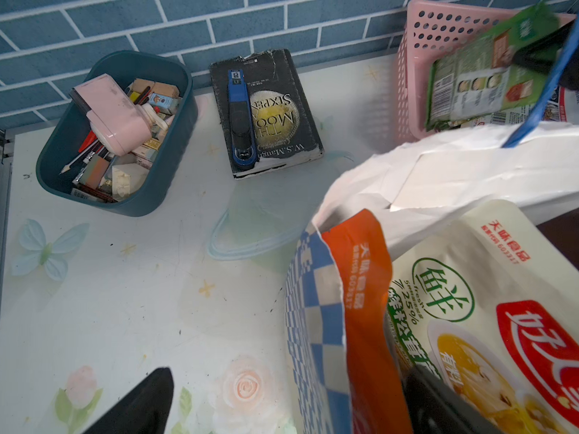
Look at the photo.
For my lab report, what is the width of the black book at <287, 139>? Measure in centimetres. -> 14.6 centimetres
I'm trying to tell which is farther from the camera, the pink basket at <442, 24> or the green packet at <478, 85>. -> the pink basket
